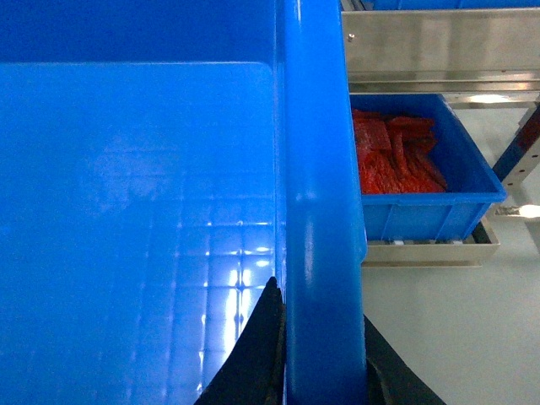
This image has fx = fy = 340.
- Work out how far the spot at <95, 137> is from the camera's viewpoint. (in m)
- 0.267 m
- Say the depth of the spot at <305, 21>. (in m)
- 0.096 m
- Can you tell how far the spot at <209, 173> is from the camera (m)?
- 0.258 m
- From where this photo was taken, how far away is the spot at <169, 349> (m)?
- 0.213 m
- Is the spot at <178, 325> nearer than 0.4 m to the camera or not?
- yep
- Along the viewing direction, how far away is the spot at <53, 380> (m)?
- 0.207 m
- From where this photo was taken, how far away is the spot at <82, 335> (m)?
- 0.217 m
